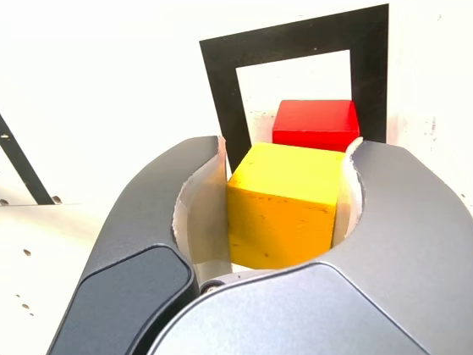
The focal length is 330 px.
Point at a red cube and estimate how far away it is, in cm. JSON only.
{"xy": [326, 125], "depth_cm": 15.8}
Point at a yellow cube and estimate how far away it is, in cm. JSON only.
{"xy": [283, 187], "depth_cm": 11.6}
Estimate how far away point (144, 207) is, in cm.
8.7
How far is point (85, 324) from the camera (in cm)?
6.2
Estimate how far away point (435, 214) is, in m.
0.07
